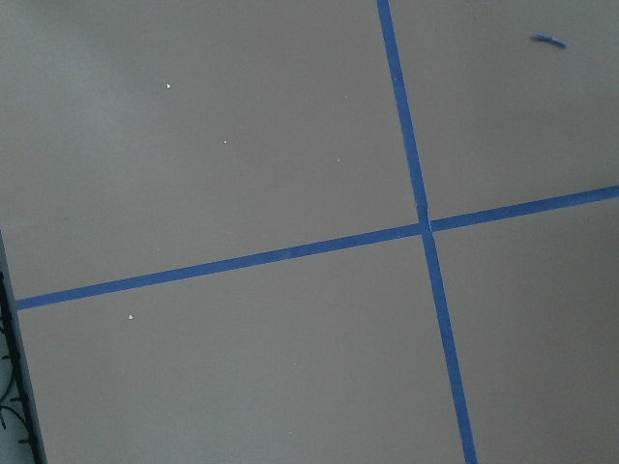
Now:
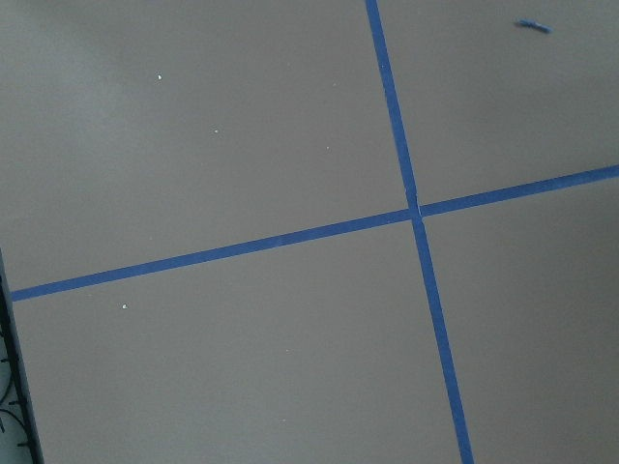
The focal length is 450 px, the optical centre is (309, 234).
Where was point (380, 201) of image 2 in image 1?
[390, 215]
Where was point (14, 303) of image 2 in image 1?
[20, 309]
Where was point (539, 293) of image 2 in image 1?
[549, 310]
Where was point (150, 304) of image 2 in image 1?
[157, 315]
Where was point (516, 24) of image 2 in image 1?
[532, 38]
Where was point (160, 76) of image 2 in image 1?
[168, 85]
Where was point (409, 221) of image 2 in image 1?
[419, 236]
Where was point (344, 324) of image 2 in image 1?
[352, 338]
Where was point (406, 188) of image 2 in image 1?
[417, 203]
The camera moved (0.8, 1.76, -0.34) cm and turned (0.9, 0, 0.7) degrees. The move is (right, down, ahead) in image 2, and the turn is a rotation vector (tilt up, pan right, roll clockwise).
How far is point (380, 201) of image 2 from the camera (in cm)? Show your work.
In image 1: (390, 215)
Lens distortion: small
With the camera's turn undone = (390, 215) rotated by (-0.9, 0, -0.7) degrees = (390, 221)
Disparity in y = 221 - 201 = 20 px
Pixels from centre = 221 - 234 = -13 px
Depth = (focal length · move down - pixels from centre · move ahead) / disparity = (450 · 1.76 - (-13) · (-0.34)) / 20 = (792 - 4.42) / 20 = 787.58 / 20 = 39.4 cm
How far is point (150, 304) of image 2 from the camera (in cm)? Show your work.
In image 1: (157, 315)
Lens distortion: small
With the camera's turn undone = (157, 315) rotated by (-0.9, 0, -0.7) degrees = (158, 324)
Disparity in y = 324 - 304 = 20 px
Pixels from centre = 324 - 234 = 90 px
Depth = (focal length · move down - pixels from centre · move ahead) / disparity = (450 · 1.76 - 90 · (-0.34)) / 20 = (792 - (-30.6)) / 20 = 822.6 / 20 = 41.1 cm
